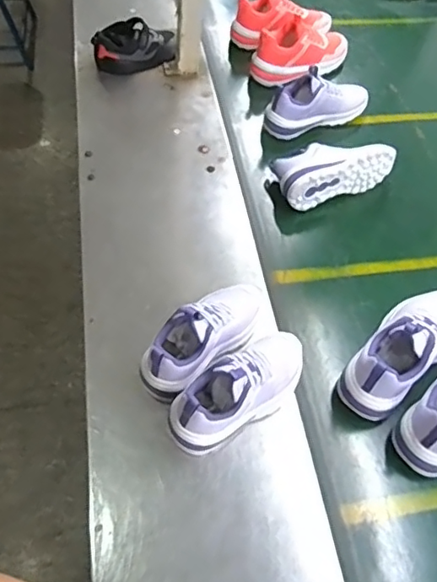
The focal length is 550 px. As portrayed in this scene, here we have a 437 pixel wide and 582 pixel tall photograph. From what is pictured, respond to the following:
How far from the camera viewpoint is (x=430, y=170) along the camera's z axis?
42.33 inches

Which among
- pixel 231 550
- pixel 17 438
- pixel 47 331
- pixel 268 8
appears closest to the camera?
pixel 231 550

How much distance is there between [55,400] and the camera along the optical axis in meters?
1.52

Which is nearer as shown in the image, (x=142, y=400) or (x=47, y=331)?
(x=142, y=400)

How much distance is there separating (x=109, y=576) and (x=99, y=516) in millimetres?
62

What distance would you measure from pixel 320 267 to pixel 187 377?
1.072ft

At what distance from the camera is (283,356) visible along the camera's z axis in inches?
28.26

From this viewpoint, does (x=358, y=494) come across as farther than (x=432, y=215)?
No

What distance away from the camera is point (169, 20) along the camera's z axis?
1.26 metres

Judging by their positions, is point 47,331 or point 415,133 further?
point 47,331

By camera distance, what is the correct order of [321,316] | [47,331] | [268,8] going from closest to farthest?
[321,316], [268,8], [47,331]

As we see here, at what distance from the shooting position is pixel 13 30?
7.412 feet

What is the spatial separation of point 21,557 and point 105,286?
0.84m

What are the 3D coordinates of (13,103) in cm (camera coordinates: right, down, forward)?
(-80.8, -73.9, 211.9)

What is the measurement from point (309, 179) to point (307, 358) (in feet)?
1.01

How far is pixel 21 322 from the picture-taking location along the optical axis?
1699 millimetres

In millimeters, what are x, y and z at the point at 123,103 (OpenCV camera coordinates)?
(-186, -368, 1058)

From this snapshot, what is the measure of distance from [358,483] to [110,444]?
321mm

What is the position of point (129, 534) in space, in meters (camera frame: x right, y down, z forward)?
(-0.101, 0.273, 0.643)

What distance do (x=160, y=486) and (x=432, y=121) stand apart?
0.87 meters

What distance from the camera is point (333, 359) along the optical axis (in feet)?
2.69

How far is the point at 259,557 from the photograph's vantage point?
0.64 metres

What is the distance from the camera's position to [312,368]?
80.1 centimetres
